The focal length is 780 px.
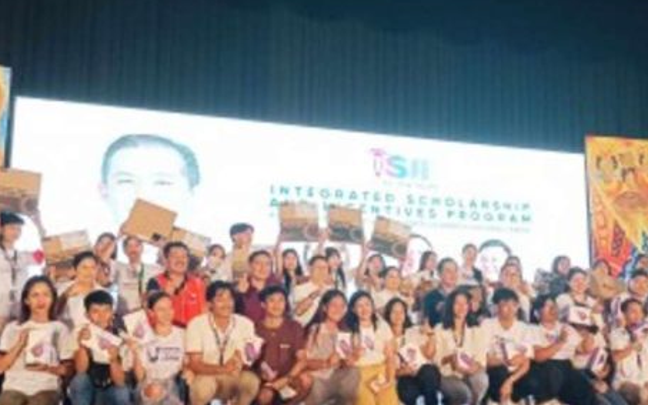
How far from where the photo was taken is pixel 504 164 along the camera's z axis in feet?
19.9

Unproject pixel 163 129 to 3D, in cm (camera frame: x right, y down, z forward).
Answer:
(-106, -48, 524)

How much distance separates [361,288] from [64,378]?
1.67m

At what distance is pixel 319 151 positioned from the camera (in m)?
5.60

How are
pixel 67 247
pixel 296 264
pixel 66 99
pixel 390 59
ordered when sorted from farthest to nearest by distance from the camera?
pixel 390 59 → pixel 66 99 → pixel 296 264 → pixel 67 247

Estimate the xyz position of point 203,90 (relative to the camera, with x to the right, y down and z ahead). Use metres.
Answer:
(-0.84, -0.78, 5.53)

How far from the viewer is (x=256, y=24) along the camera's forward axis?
5.72 metres

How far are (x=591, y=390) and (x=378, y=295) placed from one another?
1.20 meters

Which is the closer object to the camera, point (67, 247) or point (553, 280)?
point (67, 247)

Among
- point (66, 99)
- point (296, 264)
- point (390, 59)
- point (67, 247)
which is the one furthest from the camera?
point (390, 59)

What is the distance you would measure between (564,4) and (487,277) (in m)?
2.44

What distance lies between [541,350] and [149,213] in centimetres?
200

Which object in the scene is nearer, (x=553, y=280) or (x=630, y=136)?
(x=553, y=280)

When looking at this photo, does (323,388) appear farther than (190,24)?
No

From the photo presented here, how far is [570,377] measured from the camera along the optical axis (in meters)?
3.77

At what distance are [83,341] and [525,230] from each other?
375 cm

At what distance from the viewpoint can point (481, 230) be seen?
5776 millimetres

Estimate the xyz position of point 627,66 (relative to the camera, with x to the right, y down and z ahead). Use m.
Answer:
(2.69, -1.21, 6.78)

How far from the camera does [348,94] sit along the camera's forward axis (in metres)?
5.92

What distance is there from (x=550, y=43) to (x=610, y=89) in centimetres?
70

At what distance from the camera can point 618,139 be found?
21.2ft

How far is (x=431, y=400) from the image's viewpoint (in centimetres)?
371

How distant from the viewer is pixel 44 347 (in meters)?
3.13
